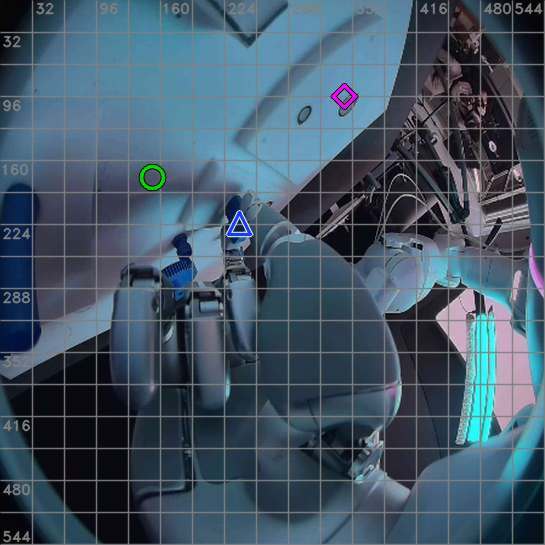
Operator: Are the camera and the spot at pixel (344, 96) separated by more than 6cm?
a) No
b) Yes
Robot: b
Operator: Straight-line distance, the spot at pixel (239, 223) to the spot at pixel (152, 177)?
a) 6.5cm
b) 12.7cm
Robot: a
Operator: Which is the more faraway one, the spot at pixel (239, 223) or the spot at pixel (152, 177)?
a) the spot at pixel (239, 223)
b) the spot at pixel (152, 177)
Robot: a
